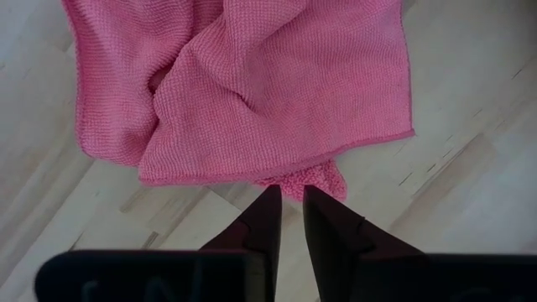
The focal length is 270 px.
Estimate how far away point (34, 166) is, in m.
0.174
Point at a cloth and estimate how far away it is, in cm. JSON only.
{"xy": [252, 84], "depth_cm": 15.2}
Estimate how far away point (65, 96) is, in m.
0.164
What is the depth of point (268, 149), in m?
0.151
